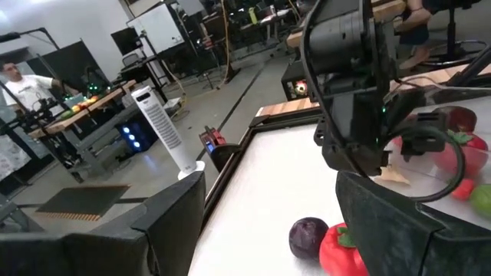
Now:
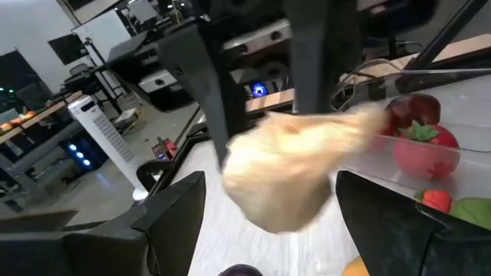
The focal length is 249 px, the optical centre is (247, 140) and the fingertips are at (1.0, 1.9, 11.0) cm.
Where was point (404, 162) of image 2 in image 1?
[441, 160]
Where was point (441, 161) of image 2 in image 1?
[472, 160]
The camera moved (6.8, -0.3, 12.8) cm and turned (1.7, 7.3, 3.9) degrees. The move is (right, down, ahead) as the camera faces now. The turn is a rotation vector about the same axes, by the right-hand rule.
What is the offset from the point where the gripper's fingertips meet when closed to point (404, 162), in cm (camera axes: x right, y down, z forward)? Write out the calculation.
Same point in image 1: (441, 160)
Lens distortion: small
With the camera's turn undone = (441, 160) rotated by (-1.7, -7.3, -3.9) degrees = (396, 154)
Parallax in x = 396 - 404 = -8 px, too small to triangulate
Depth ≈ 30.1 cm
Right of the camera = (x - centre x) × depth / focal length = (404 - 247) × 30.1 / 249 = 19.0 cm
Down from the camera = (y - centre y) × depth / focal length = (162 - 140) × 30.1 / 249 = 2.7 cm
From the fingertips = (right, down, depth) - fingertips = (19.0, 2.7, 30.1) - (1.0, 1.9, 11.0) = (18.0, 0.8, 19.1) cm
Is that point where the fingertips would close? no
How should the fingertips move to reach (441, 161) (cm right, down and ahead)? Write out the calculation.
Same point in image 1: (472, 160)
Lens distortion: small
With the camera's turn undone = (472, 160) rotated by (-1.7, -7.3, -3.9) degrees = (421, 152)
Parallax in x = 421 - 441 = -20 px
Pixels from centre = 421 - 247 = 174 px
Depth = (focal length × move right - pixels from centre × move ahead) / parallax = (249 × 6.8 - 174 × 12.8) / (-20) = (1693.2 - 2227.2) / (-20) = -534 / (-20) = 26.7 cm
Right of the camera ≈ 21.1 cm
Down from the camera ≈ 2.3 cm
From the fingertips = (right, down, depth) - fingertips = (21.1, 2.3, 26.7) - (1.0, 1.9, 11.0) = (20.1, 0.4, 15.7) cm
Is that point where the fingertips would close? no
